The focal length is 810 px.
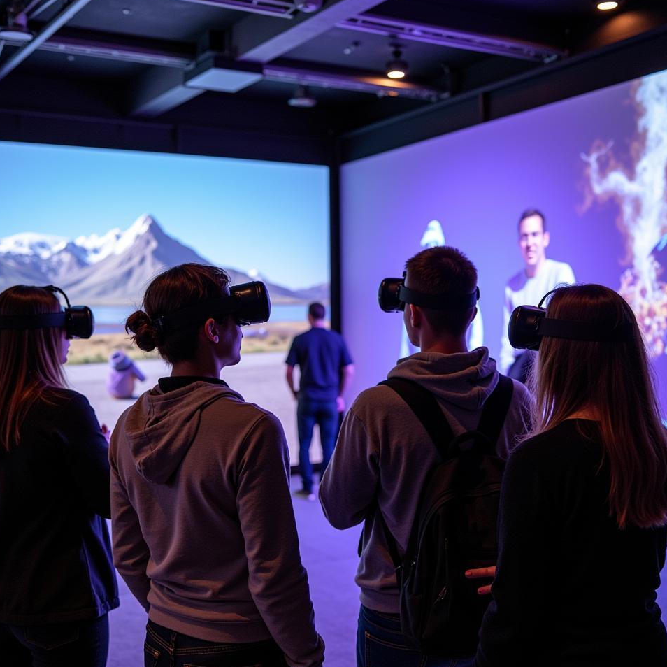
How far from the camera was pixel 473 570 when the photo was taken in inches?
60.6

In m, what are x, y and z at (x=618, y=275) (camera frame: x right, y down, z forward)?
(1.75, -0.36, 4.96)

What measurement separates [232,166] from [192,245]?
0.81m

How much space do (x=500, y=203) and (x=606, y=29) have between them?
4.54 feet

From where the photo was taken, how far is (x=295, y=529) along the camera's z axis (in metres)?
1.50

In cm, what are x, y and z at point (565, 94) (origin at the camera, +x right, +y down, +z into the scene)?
(156, -160, 542)

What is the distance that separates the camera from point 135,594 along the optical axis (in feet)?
5.60

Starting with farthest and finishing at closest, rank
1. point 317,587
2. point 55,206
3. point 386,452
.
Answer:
point 55,206, point 317,587, point 386,452

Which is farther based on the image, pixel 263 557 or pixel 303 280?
pixel 303 280

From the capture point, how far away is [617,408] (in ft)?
4.48

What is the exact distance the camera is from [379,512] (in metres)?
1.81

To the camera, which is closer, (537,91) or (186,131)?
(537,91)

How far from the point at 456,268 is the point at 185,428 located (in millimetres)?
728

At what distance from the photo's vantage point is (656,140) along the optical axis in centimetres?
474

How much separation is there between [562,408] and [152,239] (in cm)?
601

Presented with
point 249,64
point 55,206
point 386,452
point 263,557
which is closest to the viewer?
point 263,557

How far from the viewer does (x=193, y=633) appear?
1.47 metres

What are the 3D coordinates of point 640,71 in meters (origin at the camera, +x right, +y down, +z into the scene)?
(1.86, -1.59, 4.89)

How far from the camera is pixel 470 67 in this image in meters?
6.19

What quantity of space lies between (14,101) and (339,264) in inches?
125

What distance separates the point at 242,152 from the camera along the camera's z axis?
24.0 feet

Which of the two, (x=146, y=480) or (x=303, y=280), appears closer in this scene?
(x=146, y=480)

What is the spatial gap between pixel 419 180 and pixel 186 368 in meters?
5.48
